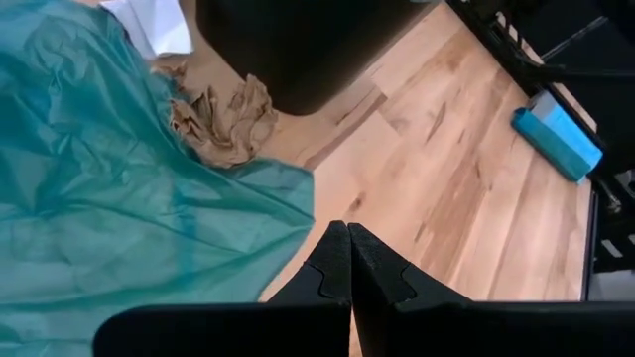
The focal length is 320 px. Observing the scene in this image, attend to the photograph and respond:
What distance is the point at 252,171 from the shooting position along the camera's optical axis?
0.841ft

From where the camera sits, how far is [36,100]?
7.19 inches

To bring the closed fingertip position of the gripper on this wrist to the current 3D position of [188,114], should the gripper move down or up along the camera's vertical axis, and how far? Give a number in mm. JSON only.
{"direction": "up", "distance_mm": 63}

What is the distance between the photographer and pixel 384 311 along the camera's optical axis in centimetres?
6.3

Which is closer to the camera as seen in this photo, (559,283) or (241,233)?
(241,233)

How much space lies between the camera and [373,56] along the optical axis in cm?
25.5

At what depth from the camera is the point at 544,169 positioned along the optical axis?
20.18 inches

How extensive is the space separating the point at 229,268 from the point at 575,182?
60.7 cm

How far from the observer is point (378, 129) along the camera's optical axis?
0.350 metres

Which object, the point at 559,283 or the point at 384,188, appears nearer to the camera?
the point at 384,188

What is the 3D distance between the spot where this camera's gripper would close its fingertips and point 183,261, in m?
0.142

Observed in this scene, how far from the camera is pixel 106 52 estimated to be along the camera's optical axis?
204 millimetres

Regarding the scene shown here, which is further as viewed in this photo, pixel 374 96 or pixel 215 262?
pixel 374 96

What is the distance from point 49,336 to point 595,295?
591 millimetres

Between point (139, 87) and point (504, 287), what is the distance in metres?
0.394

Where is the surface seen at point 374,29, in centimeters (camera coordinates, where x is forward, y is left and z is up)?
(21.7, -3.7, 10.4)

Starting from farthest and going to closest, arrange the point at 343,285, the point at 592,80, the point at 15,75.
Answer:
1. the point at 592,80
2. the point at 15,75
3. the point at 343,285

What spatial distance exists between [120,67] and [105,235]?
0.106m

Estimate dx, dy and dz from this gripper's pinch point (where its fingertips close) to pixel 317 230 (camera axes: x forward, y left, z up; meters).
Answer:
(0.158, 0.012, -0.021)

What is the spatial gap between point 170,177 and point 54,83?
0.275 ft

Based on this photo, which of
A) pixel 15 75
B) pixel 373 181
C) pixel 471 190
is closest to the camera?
pixel 15 75

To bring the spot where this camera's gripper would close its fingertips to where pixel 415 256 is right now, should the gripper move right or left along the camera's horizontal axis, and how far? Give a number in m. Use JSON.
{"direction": "right", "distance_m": 0.081}

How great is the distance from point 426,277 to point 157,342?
0.170 ft

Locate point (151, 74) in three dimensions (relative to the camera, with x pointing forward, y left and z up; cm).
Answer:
(21.4, 11.4, 7.2)

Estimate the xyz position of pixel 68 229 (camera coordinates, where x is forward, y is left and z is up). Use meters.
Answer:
(0.180, 0.142, -0.027)

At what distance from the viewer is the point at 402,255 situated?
0.300m

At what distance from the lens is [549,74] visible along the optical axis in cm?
56.5
